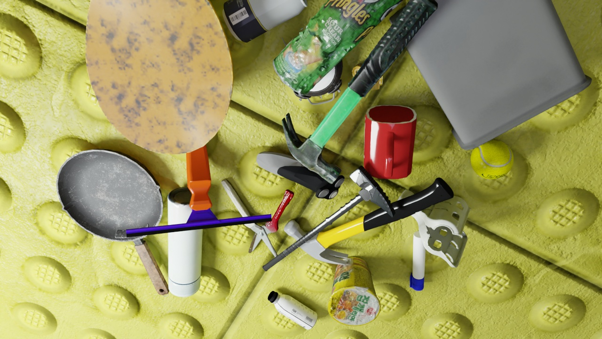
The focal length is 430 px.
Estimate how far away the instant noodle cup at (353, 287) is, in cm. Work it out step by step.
Edge pixels: (353, 256), (353, 325)
Real span across the view ≈ 13.3 cm
Span in pixels = 325 − 256 = 69 px
Depth = focal length × real span / span in pixels = 430 × 13.3 / 69 = 82.9 cm
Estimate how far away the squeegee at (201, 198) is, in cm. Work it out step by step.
Edge pixels: (115, 234), (271, 217)
Real span across the view ≈ 27.7 cm
Span in pixels = √((271 − 115)² + (234 − 217)²) = 157 px
Depth = focal length × real span / span in pixels = 430 × 27.7 / 157 = 75.9 cm
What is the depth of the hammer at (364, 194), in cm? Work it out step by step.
Edge pixels: (264, 270), (365, 170)
Real span across the view ≈ 25.8 cm
Span in pixels = √((365 − 264)² + (270 − 170)²) = 142 px
Depth = focal length × real span / span in pixels = 430 × 25.8 / 142 = 78.1 cm
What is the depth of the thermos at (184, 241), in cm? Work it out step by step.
Edge pixels: (184, 187), (185, 297)
Real span across the view ≈ 21.6 cm
Span in pixels = √((185 − 184)² + (297 − 187)²) = 110 px
Depth = focal length × real span / span in pixels = 430 × 21.6 / 110 = 84.4 cm
